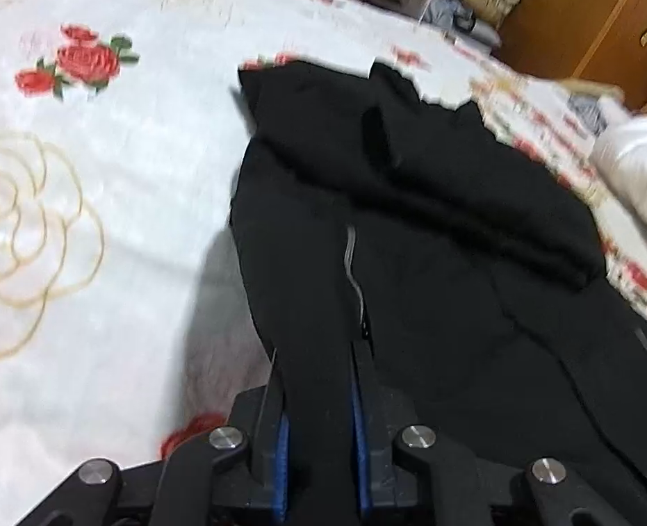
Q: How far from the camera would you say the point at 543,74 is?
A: Approx. 58.9 inches
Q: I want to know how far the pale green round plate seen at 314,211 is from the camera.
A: Not visible
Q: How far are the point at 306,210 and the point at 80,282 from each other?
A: Approx. 7.2 inches
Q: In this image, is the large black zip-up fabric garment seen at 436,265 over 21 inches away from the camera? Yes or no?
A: No
